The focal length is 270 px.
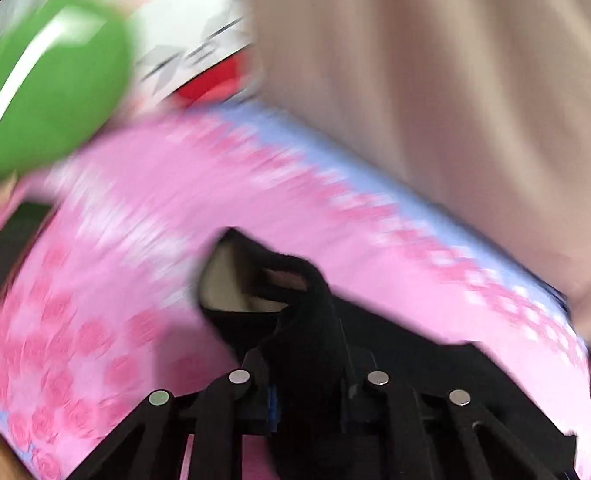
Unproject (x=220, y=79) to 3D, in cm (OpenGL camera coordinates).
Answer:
(-15.7, 33.1, -46.3)

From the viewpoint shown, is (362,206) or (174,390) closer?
(174,390)

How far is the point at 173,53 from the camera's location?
1.175ft

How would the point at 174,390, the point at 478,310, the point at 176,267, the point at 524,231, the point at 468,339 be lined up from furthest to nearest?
the point at 524,231 > the point at 478,310 > the point at 468,339 > the point at 176,267 > the point at 174,390

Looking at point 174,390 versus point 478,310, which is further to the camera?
point 478,310

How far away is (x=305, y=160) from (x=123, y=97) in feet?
1.208

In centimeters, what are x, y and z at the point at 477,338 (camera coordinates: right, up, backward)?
(26.4, -14.0, -30.2)

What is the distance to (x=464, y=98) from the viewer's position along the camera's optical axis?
12.53 inches

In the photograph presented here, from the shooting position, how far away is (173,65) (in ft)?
1.233

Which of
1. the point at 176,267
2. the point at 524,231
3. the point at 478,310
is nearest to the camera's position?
the point at 176,267

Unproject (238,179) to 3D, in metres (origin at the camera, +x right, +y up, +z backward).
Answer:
(-0.082, 0.088, -0.373)

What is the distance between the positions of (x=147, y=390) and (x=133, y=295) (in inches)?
3.38

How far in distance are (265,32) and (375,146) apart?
13.62 inches

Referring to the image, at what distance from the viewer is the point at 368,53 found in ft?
1.236

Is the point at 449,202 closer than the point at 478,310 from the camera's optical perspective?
No

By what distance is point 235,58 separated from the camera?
44.9 cm

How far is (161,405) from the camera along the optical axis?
61mm

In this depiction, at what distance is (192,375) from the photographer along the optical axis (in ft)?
0.586

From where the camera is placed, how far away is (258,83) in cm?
53.9

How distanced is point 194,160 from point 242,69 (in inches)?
10.54

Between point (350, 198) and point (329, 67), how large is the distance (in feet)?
0.860

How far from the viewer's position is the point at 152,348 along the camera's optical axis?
0.592ft
